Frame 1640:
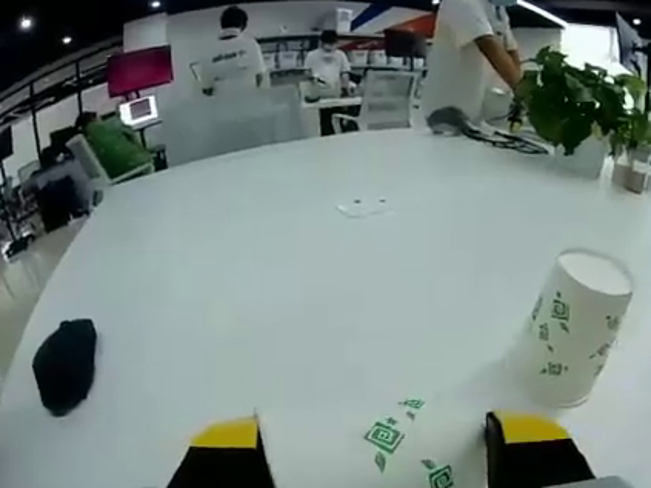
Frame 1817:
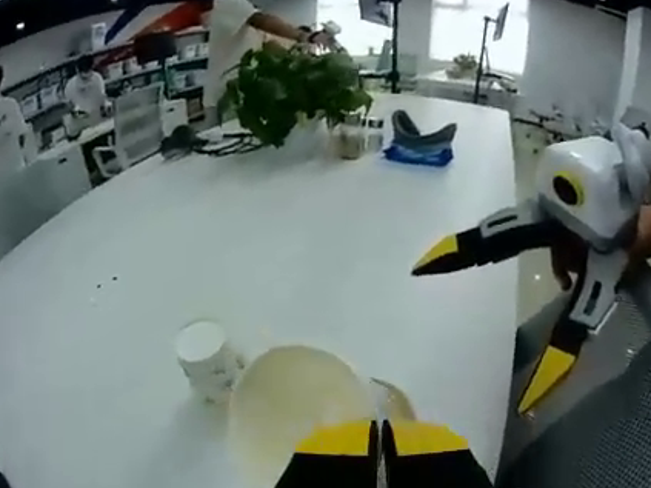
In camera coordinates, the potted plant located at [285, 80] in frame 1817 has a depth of 27.8 inches.
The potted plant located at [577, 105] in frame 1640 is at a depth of 19.4 inches.
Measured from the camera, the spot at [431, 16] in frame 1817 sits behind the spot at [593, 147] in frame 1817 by 165.2 inches.
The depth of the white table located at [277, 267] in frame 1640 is 12.9 inches.
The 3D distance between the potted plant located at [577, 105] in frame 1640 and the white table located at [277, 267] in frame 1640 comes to 26.7 inches.
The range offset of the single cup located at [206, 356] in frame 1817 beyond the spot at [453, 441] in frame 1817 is 6.7 inches.
